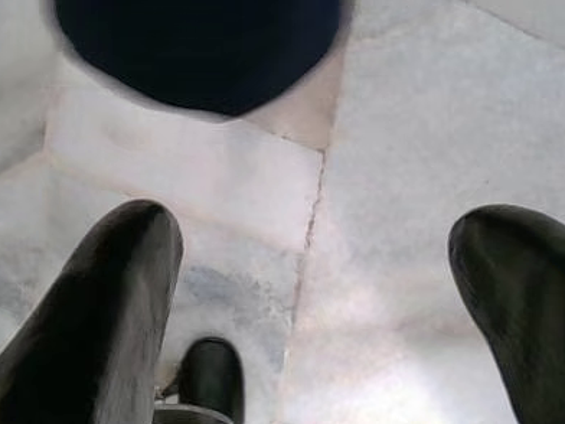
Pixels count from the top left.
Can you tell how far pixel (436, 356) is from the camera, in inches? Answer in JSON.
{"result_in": 25.0}
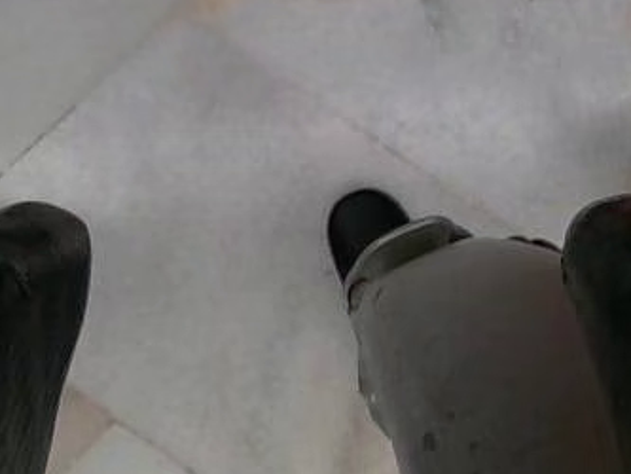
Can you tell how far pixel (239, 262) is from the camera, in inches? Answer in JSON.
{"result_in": 24.4}
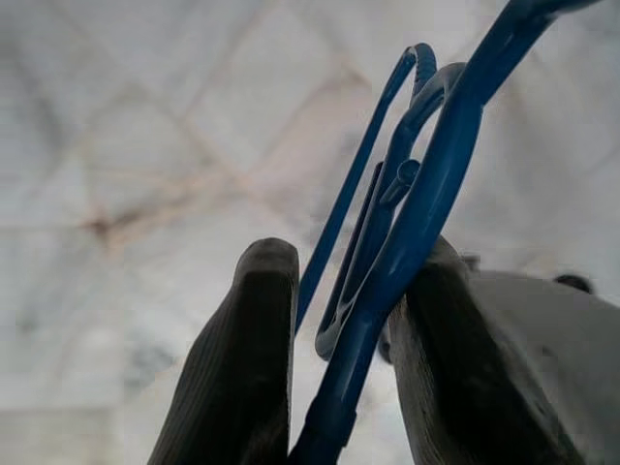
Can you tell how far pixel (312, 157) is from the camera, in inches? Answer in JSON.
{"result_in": 24.0}
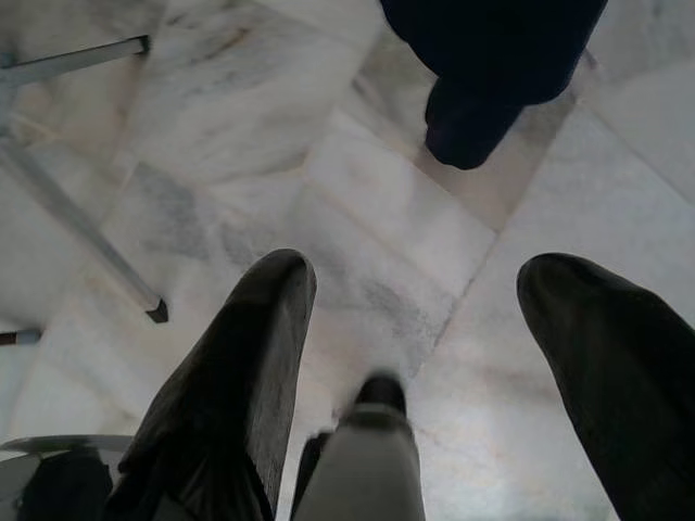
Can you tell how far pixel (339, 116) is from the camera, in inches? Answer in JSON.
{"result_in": 25.9}
